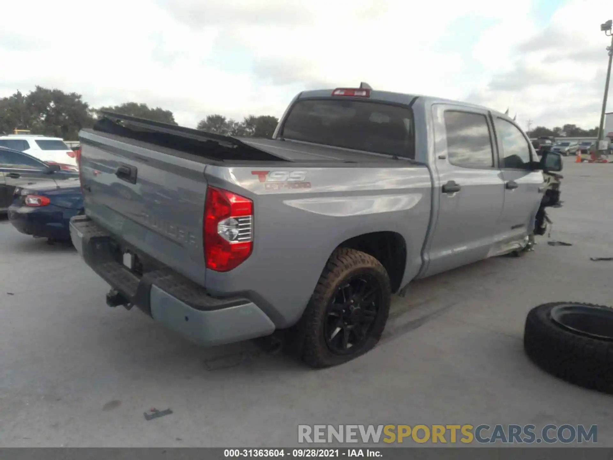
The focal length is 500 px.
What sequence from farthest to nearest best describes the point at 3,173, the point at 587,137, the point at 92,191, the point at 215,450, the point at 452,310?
1. the point at 587,137
2. the point at 3,173
3. the point at 452,310
4. the point at 92,191
5. the point at 215,450

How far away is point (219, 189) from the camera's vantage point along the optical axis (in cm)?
250

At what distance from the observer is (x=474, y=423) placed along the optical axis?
282 centimetres

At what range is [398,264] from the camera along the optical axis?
3766 millimetres

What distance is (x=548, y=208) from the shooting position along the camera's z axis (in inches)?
425

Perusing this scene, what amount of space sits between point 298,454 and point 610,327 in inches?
103

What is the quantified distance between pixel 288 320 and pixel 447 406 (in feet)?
3.56

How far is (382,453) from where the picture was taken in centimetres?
258

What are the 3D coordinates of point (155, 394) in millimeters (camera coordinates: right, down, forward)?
(-918, 1002, 3029)

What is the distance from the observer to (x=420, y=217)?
3695 millimetres

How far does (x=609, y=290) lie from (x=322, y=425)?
12.8 ft

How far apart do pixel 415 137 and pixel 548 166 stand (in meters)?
2.19

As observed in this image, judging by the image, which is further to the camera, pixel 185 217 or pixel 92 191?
pixel 92 191

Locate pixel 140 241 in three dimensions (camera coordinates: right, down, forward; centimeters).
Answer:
(-107, 8, 320)

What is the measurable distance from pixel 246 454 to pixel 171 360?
1.16 metres

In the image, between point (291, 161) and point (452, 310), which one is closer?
point (291, 161)

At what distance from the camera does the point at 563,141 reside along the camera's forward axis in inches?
2117

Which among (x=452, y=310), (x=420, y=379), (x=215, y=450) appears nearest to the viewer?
(x=215, y=450)

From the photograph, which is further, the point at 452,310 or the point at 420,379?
the point at 452,310

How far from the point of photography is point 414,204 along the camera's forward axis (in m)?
3.62

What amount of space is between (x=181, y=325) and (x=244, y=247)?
0.57 meters

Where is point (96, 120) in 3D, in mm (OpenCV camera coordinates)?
(-1721, -895, 4078)

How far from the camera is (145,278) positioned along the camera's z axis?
9.50 feet
